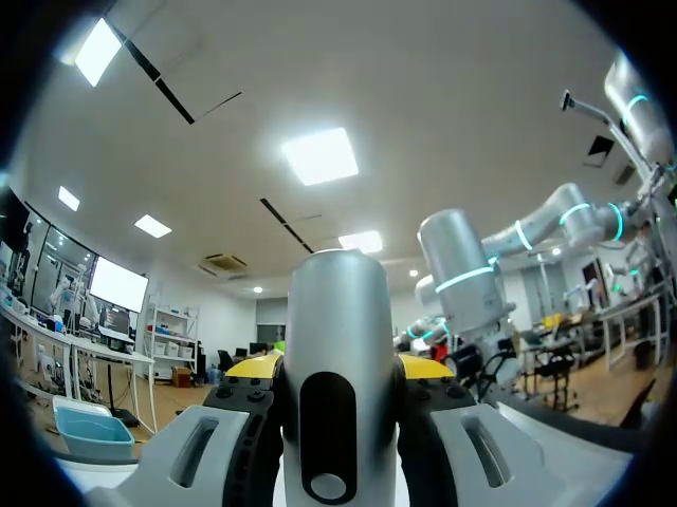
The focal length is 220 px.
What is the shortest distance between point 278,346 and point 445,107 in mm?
2811

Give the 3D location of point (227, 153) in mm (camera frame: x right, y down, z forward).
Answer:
(-1116, -1043, 1766)

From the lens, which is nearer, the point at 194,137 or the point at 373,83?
the point at 373,83

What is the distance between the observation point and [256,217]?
2772 millimetres

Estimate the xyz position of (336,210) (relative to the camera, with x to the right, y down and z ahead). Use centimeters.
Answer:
(-8.9, -64.4, 277.2)

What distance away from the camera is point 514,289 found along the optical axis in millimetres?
4584

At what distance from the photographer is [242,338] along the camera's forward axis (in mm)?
5332

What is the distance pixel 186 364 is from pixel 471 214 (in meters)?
5.98

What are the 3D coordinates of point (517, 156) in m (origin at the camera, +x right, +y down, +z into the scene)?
(1.924, -1.166, 1.716)

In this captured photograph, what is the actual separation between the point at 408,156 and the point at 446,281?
2.03 m

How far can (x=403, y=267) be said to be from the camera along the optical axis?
436.3 centimetres

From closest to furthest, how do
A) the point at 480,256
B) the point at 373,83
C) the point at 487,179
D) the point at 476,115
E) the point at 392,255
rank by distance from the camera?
1. the point at 480,256
2. the point at 373,83
3. the point at 476,115
4. the point at 487,179
5. the point at 392,255

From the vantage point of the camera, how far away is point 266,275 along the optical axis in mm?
4639

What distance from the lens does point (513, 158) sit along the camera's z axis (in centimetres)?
176.3

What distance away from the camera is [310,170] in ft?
6.64

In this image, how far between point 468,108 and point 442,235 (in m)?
1.87

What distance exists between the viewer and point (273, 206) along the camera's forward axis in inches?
102.65

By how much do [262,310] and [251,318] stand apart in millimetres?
464

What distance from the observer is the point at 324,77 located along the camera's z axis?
1201 millimetres

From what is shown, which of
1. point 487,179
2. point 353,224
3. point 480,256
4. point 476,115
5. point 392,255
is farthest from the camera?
point 392,255

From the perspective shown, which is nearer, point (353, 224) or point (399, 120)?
point (399, 120)

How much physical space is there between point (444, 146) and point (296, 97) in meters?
1.41

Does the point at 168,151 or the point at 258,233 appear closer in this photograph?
the point at 168,151
